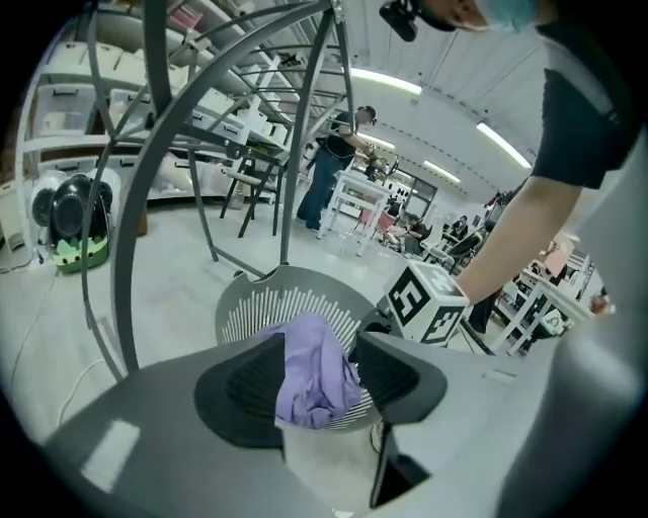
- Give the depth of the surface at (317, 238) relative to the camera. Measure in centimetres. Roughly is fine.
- 172 cm.
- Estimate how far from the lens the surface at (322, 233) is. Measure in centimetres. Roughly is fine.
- 170 cm.
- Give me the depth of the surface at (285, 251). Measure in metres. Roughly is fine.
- 0.49 m.
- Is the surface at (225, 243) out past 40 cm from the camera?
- Yep.
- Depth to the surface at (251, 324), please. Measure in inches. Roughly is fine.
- 14 in.
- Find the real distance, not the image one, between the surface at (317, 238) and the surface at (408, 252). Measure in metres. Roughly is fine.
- 2.13 m.
